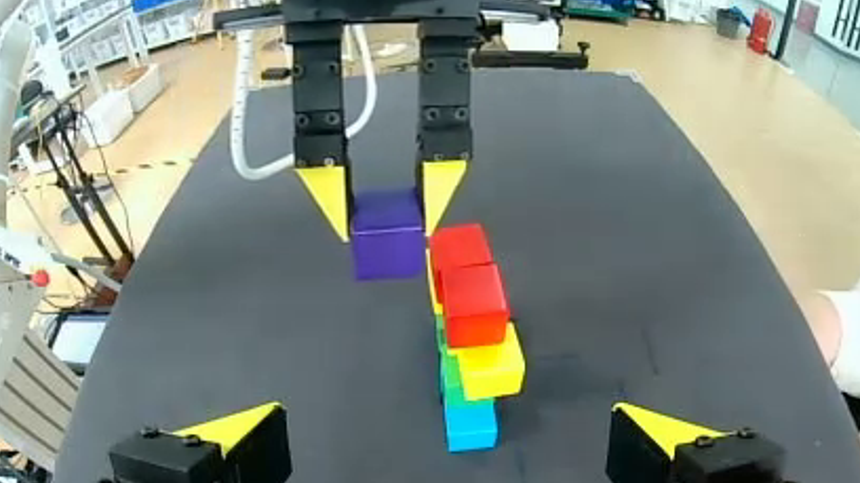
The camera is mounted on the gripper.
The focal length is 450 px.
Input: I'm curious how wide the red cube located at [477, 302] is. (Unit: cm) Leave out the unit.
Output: 3.0
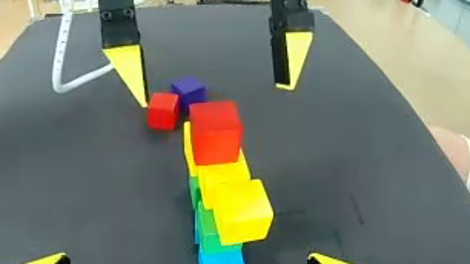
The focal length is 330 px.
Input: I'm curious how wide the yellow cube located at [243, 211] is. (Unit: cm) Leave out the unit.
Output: 3.4
